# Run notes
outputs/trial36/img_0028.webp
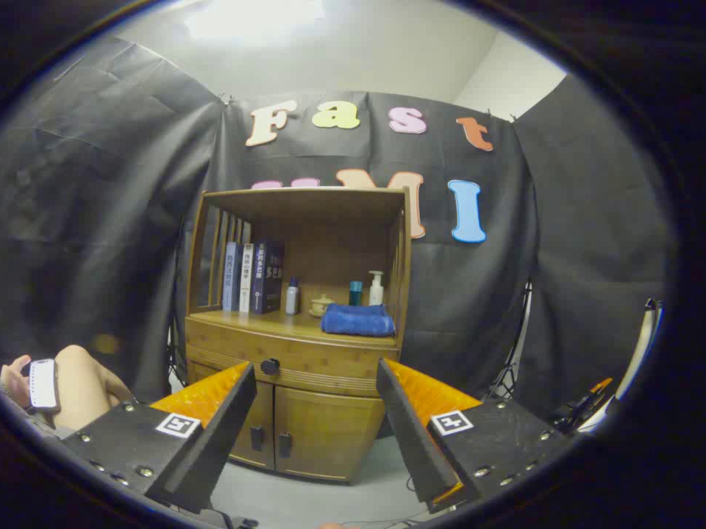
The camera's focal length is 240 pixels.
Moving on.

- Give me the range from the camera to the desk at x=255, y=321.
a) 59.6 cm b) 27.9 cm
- a)
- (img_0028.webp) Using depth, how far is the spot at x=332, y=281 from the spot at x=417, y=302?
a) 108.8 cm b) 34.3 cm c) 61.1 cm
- b)
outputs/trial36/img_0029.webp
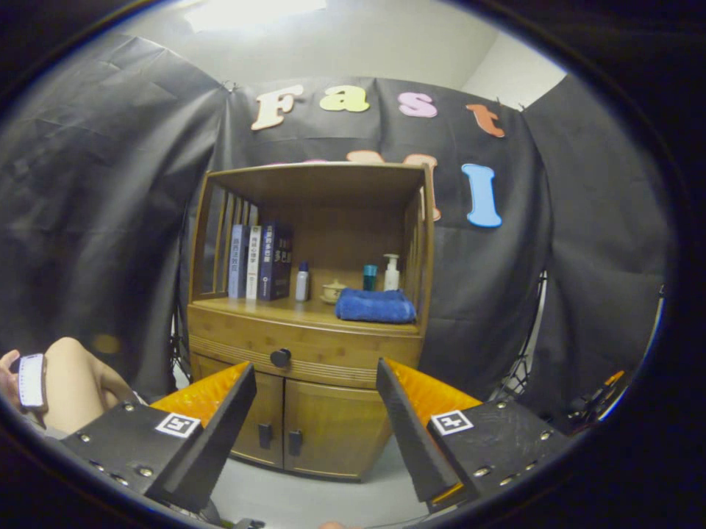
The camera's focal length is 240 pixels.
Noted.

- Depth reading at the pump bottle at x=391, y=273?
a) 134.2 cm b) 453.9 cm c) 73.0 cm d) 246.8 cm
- c)
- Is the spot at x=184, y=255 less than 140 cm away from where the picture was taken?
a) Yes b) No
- a)
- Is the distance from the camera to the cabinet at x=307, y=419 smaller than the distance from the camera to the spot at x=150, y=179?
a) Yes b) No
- a)
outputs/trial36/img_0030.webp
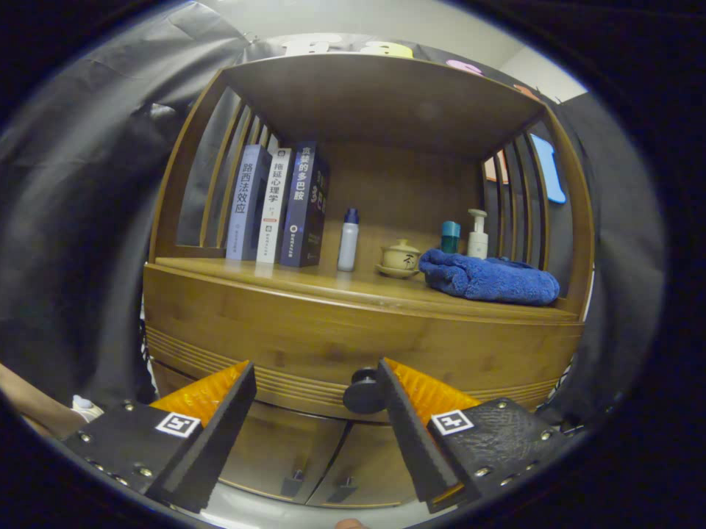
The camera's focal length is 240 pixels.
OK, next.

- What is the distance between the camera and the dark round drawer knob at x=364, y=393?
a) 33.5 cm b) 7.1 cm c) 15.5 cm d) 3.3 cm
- c)
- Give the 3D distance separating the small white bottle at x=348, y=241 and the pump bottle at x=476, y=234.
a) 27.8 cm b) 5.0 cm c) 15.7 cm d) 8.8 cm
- a)
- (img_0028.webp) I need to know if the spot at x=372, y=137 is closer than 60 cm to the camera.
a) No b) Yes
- a)
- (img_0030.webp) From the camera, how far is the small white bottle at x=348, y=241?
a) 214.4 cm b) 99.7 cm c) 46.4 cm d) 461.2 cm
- c)
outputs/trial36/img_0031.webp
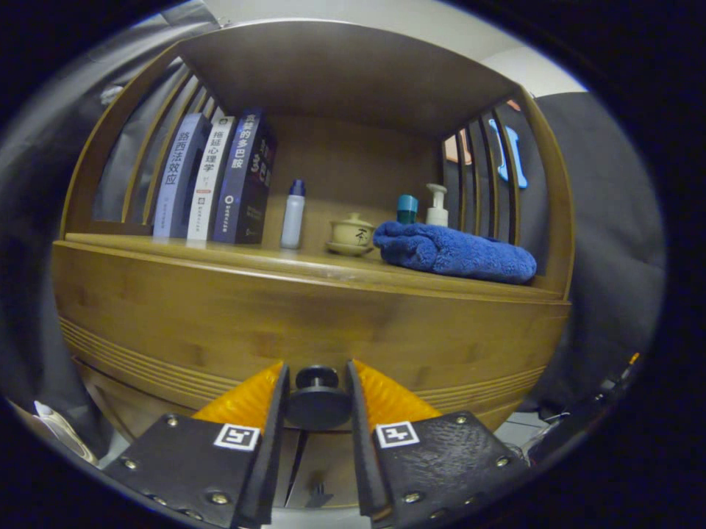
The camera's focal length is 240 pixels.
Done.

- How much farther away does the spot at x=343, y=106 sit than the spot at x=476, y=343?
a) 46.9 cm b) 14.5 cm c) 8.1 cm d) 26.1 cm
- d)
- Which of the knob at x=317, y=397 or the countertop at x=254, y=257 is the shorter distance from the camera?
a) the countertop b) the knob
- b)
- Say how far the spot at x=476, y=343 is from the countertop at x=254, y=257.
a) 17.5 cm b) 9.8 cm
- a)
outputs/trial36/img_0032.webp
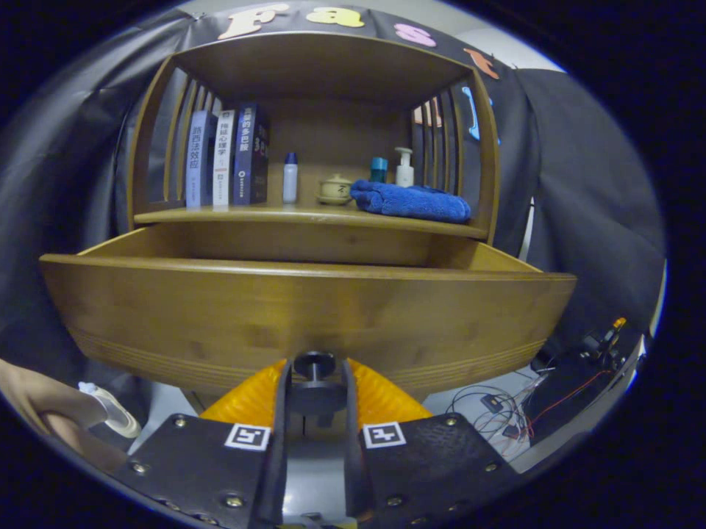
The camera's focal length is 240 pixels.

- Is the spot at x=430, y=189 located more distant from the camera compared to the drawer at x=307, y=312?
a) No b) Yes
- b)
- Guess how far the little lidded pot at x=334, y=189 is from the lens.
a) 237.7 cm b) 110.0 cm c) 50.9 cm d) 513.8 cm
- c)
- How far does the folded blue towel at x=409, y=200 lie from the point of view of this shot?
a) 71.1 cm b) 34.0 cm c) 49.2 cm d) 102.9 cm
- b)
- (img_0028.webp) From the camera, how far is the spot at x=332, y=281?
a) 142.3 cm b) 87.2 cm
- b)
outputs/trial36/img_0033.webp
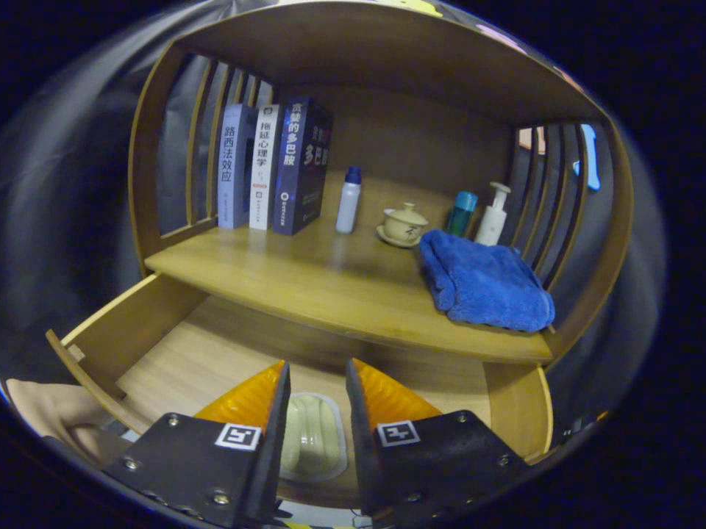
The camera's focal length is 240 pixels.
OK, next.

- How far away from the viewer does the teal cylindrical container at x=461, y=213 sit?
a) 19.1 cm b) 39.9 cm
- b)
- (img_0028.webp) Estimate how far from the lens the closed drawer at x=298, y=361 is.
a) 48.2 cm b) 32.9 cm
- a)
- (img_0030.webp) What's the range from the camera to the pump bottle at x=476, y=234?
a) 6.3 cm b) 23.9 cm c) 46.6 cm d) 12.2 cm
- c)
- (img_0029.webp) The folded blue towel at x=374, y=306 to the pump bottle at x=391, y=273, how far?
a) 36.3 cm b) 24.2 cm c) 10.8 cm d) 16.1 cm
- b)
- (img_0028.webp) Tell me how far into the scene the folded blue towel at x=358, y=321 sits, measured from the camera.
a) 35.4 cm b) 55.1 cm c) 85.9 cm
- b)
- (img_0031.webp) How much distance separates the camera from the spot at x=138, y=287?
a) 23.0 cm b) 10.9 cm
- b)
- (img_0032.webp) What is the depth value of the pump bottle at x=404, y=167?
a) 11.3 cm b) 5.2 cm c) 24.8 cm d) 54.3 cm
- d)
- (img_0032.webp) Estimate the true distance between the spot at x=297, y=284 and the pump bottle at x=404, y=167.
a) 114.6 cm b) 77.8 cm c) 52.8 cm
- c)
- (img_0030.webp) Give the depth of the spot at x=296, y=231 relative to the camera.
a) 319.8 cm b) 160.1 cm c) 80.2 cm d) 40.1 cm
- d)
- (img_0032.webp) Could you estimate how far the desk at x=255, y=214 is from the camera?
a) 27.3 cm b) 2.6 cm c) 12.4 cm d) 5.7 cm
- a)
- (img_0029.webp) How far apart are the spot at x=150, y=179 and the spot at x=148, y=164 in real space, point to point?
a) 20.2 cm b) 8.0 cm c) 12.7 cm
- b)
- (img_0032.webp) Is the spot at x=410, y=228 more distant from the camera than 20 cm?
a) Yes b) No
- a)
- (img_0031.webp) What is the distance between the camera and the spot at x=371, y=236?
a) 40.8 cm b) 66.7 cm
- a)
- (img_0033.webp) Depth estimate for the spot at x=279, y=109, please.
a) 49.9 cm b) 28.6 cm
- b)
